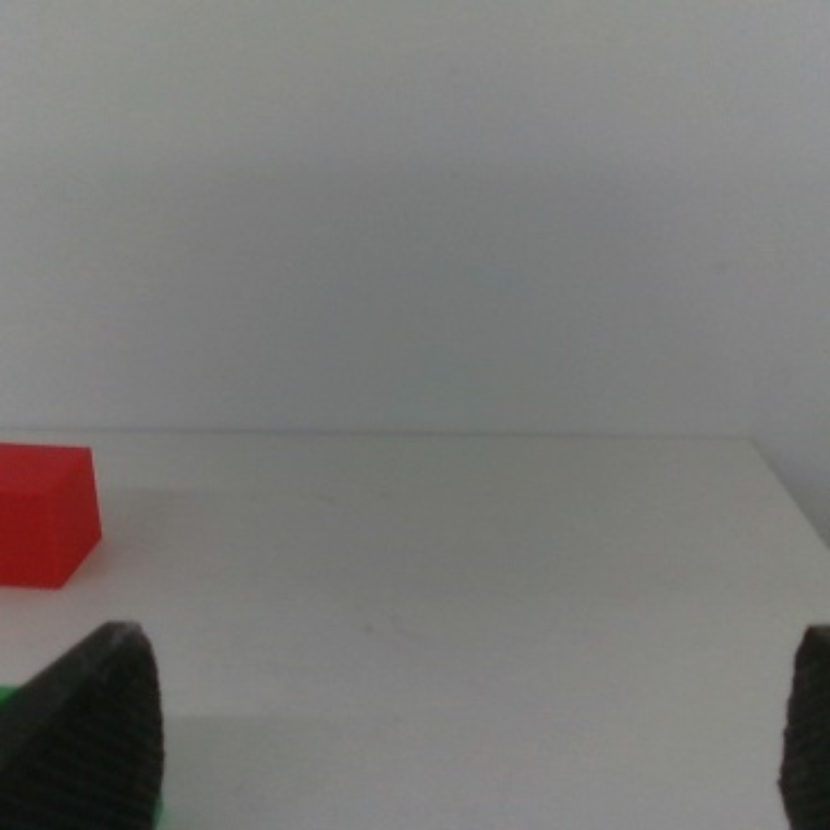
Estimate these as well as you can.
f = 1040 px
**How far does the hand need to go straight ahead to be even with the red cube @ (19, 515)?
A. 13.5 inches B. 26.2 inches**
A.

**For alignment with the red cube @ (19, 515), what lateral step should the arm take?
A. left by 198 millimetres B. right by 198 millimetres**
A.

